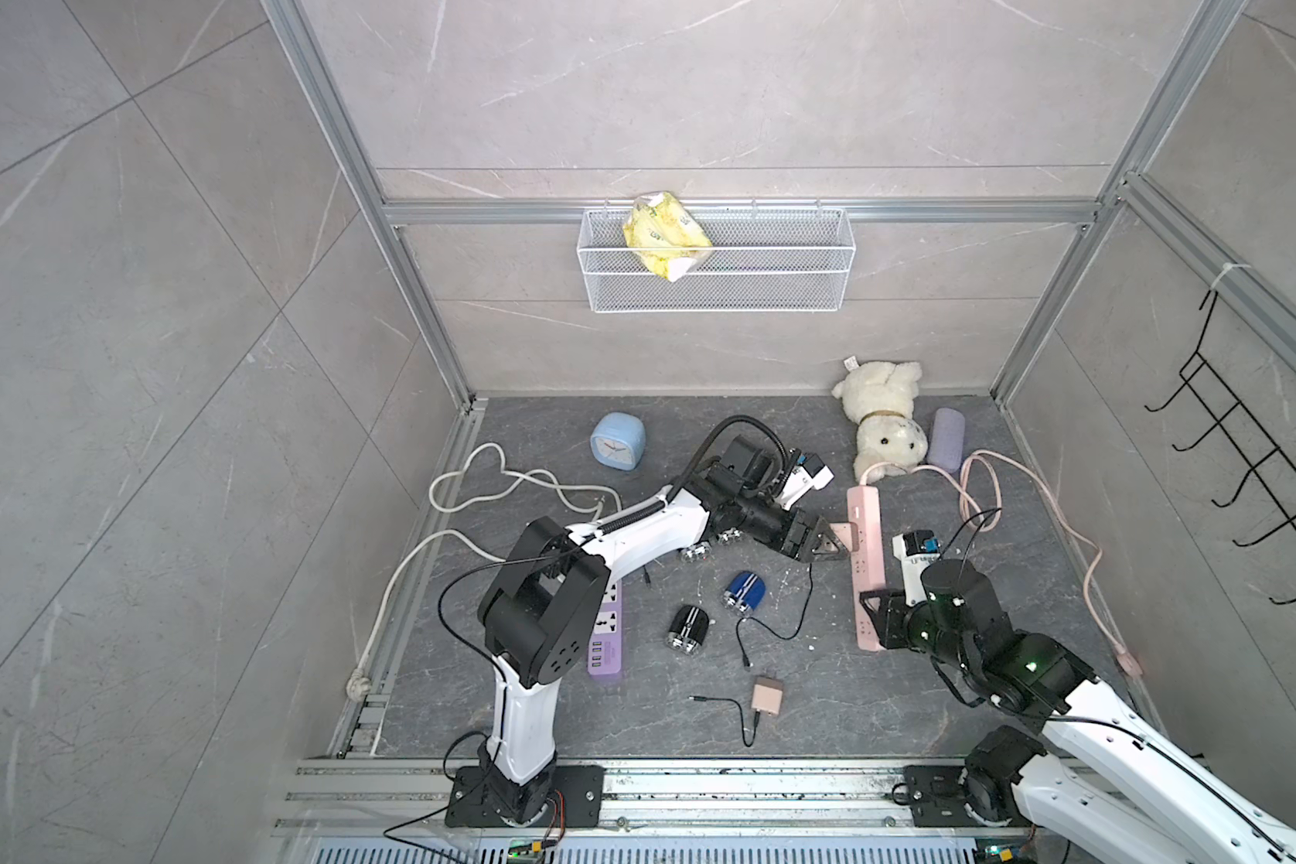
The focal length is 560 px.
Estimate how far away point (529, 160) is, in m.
0.89
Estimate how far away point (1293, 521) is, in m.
0.65
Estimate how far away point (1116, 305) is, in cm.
95.1
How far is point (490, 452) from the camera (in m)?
1.13
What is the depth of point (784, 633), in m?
0.90
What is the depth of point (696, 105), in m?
0.82
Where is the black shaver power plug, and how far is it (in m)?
(688, 628), 0.873 m
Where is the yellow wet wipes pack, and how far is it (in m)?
(659, 229), 0.879 m
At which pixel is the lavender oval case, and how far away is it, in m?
(946, 434), 1.125 m
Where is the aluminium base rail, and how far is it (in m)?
(325, 821), 0.741 m
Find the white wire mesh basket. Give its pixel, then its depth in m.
(756, 262), 0.908 m
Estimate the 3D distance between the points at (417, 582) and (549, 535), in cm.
59.3
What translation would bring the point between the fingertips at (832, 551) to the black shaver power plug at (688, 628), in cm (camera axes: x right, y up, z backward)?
-21.1, -13.0, -5.4
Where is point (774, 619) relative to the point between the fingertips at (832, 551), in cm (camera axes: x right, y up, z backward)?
-7.3, -12.8, -9.2
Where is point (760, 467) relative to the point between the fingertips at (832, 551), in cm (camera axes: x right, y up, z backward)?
-11.2, 12.5, 7.8
